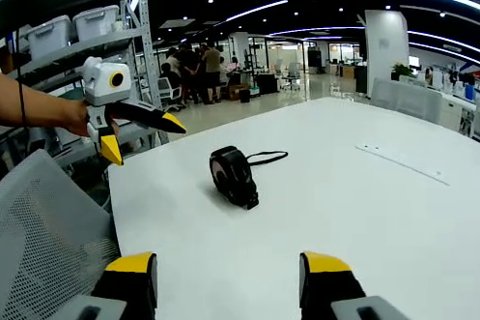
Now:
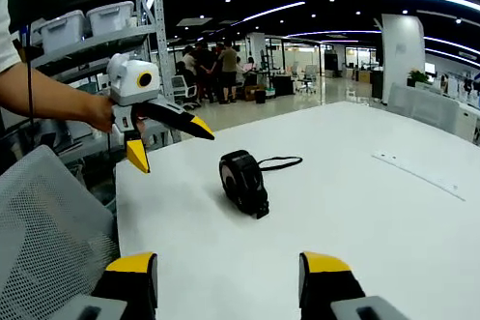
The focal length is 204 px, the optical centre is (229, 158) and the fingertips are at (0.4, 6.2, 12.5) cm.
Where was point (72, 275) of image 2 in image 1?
[73, 276]
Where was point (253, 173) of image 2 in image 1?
[242, 166]
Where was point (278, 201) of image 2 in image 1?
[267, 194]
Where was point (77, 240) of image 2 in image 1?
[77, 242]
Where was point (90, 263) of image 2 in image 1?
[89, 265]
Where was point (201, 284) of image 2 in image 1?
[198, 284]
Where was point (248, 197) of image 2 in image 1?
[238, 190]
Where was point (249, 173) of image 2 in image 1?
[238, 166]
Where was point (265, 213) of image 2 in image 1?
[255, 203]
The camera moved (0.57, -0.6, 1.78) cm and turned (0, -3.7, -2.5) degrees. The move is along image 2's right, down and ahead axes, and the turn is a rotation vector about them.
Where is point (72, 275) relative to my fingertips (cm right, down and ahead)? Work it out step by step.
Same point in image 1: (73, 276)
Lens distortion: too large to triangulate
Depth by eye ≈ 16.5 cm
Right of the camera ≈ -19.3 cm
Down from the camera ≈ 14.4 cm
From the fingertips = (right, down, depth) - fingertips = (-19.3, 14.4, 16.5) - (0.4, 6.2, 12.5) = (-19.7, 8.2, 4.0) cm
Would the fingertips close on that exact spot? no
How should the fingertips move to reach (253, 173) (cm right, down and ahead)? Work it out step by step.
Same point in image 1: (242, 166)
Lens distortion: small
Corrected for the turn = (242, 166) rotated by (0, 3.7, 2.5) degrees = (255, 167)
Parallax in y = 167 - 173 = -6 px, too small to triangulate
Depth by eye ≈ 29.8 cm
Right of the camera = (x - centre x) × depth / focal length = (253 - 229) × 29.8 / 204 = 3.5 cm
Down from the camera = (y - centre y) × depth / focal length = (173 - 158) × 29.8 / 204 = 2.2 cm
From the fingertips = (right, down, depth) - fingertips = (3.5, 2.2, 29.8) - (0.4, 6.2, 12.5) = (3.1, -4.0, 17.3) cm
Would the fingertips close on that exact spot? no
